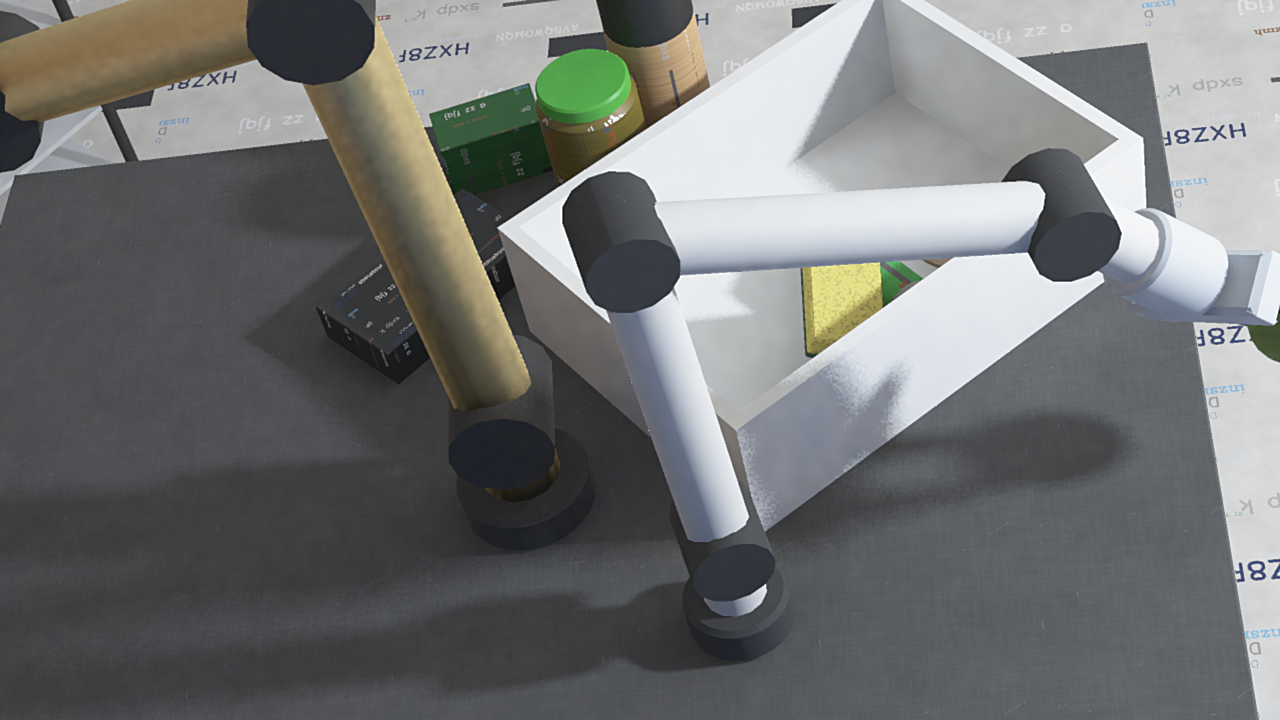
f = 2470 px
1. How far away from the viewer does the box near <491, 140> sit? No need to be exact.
2.1 m
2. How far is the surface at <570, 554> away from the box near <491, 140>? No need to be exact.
0.4 m
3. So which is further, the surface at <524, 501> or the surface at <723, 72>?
the surface at <723, 72>
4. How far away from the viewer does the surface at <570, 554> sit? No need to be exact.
1.9 m
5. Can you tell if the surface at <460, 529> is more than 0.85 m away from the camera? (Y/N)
Y
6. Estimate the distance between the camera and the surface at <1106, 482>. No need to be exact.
1.8 m
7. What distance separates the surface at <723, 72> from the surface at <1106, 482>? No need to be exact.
1.7 m
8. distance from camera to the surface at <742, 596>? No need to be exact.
1.7 m
